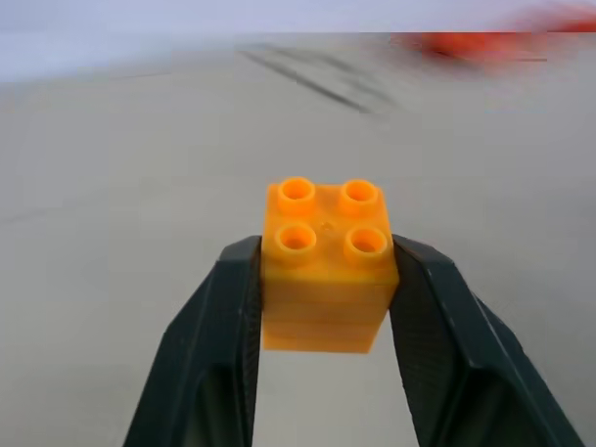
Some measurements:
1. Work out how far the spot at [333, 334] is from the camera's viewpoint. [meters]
The spot at [333, 334] sits about 0.101 meters away.
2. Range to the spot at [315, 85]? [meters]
That's 0.537 meters.
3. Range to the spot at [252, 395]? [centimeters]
I'd estimate 7.1 centimeters.
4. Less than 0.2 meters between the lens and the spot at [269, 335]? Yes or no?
yes
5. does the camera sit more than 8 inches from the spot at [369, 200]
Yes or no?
no
